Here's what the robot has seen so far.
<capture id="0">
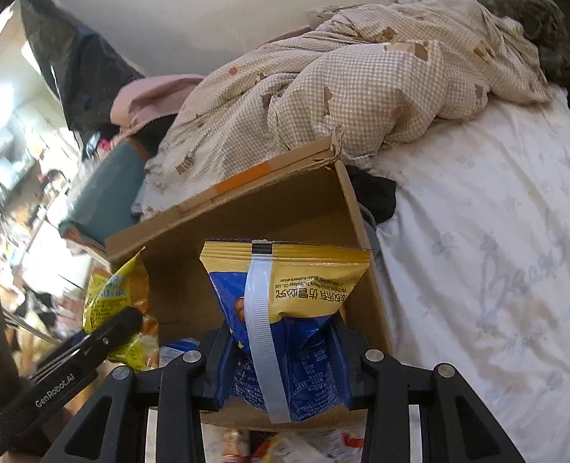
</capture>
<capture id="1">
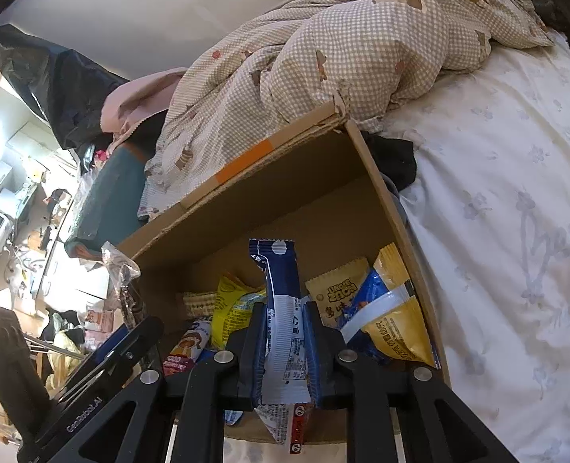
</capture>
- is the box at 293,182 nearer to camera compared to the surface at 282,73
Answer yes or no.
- yes
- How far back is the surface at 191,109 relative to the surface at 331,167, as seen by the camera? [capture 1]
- 36.2 cm
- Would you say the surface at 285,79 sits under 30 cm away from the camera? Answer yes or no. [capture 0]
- no
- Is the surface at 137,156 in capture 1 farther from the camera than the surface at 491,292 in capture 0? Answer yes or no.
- yes
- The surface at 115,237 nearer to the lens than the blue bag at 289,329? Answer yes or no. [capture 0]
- no
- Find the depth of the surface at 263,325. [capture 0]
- 8.0 cm
